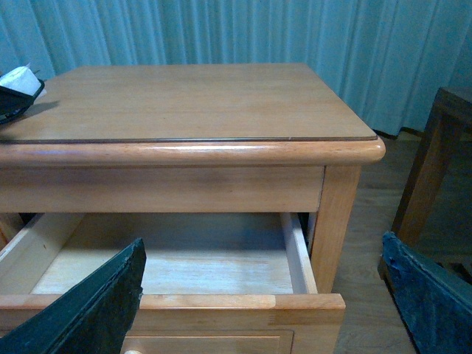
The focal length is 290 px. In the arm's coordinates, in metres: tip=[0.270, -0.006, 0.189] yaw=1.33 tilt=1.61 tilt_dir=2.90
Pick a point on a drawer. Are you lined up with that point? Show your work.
Drawer: pixel (230, 284)
Going straight down, the gripper lands at: (258, 319)
Gap right in the picture ≈ -0.023 m
Gap up in the picture ≈ 0.192 m
Picture right, in the arm's axes = (cos(yaw), sin(yaw)) = (cos(1.33), sin(1.33)) = (0.238, 0.971)
Picture up, in the arm's axes = (-sin(yaw), cos(yaw)) = (-0.971, 0.238)
Move = gap right × picture right + gap up × picture up = -0.023 × (0.238, 0.971) + 0.192 × (-0.971, 0.238) = (-0.192, 0.023) m
Target = tip + move = (0.270, -0.006) + (-0.192, 0.023) = (0.078, 0.017) m
Distance to move = √((-0.192)² + 0.023²) = 0.193 m
Lined up (within 0.02 m)? 0.193 ≥ 0.02, so no
